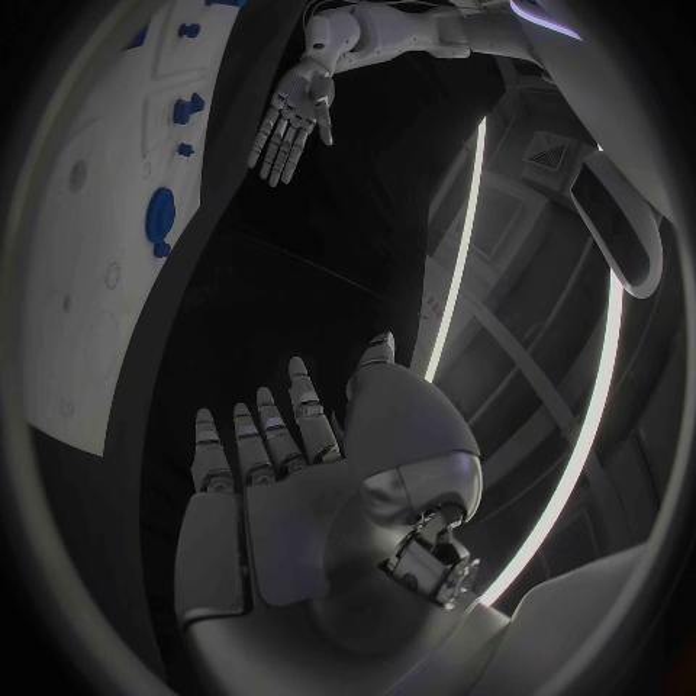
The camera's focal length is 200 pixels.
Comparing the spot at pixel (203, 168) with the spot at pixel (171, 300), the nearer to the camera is the spot at pixel (203, 168).
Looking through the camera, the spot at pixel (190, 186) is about 23 centimeters away.
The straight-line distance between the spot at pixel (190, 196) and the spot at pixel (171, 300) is 16 centimeters.
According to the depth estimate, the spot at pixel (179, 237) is 26 centimeters from the camera.
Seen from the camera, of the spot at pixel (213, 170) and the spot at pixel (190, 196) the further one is the spot at pixel (213, 170).
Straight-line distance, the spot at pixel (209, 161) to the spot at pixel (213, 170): 4 centimeters.
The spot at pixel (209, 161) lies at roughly 26 centimeters from the camera.
